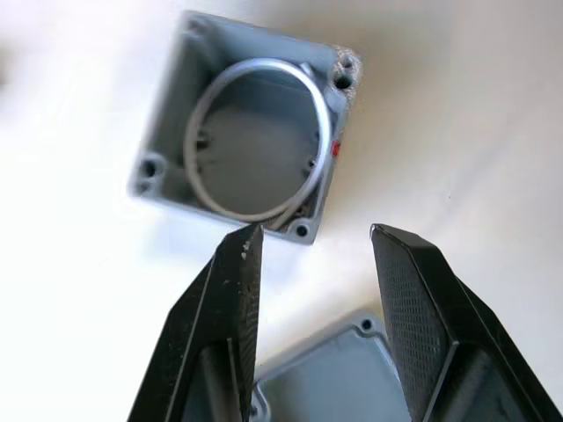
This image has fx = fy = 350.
depth diff the surface at x=319, y=348 - the surface at x=256, y=240 (cm)	8.2
the surface at x=288, y=374 observed depth (cm)	16.6
z offset the surface at x=339, y=322 from the surface at x=455, y=370 (cm)	10.7
